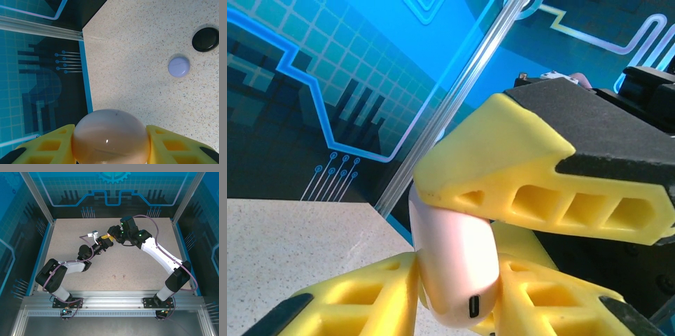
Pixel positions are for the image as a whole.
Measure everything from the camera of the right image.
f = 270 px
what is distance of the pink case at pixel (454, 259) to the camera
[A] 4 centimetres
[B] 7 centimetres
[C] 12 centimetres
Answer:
B
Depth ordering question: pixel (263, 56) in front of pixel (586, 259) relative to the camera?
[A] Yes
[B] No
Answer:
B
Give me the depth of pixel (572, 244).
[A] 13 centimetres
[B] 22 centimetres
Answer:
A
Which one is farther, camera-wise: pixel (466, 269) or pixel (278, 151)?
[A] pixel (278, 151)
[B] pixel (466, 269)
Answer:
A
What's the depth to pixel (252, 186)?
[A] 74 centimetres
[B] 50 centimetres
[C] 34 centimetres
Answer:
B
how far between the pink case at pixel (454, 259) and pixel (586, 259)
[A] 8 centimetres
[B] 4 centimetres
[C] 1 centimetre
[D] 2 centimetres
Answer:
A
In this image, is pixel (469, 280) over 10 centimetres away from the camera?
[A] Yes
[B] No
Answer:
B
